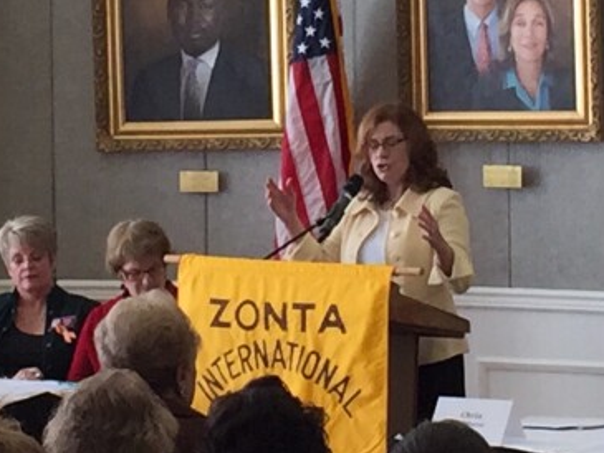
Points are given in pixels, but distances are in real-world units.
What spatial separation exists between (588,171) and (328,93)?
45.9 inches

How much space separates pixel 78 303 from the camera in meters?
7.50

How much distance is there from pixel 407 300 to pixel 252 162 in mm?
2994

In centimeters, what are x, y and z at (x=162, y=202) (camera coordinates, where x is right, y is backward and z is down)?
(-65, -975, -11)

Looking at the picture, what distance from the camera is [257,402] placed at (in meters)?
3.91

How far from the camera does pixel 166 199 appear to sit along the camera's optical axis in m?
9.74

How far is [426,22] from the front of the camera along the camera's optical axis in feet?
30.1

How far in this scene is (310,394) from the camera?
6.55 metres

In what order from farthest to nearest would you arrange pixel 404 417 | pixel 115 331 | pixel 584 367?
pixel 584 367 > pixel 404 417 > pixel 115 331

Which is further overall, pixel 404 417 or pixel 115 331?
pixel 404 417

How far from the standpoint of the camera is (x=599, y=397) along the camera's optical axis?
8815 millimetres

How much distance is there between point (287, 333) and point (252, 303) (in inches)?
6.1

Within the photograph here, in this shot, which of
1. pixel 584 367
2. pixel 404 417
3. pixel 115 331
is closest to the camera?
pixel 115 331

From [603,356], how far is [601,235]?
515 millimetres

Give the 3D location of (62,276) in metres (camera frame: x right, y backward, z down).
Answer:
(-1.13, -9.84, 0.24)

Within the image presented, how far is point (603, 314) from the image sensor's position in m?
8.85

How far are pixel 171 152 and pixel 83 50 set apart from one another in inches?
25.8

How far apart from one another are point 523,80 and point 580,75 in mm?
258

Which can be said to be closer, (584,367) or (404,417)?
(404,417)

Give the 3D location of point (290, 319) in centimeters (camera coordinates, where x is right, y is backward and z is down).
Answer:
(-4, -661, 30)

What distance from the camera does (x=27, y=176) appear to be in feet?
32.5

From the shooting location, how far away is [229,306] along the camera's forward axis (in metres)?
6.71
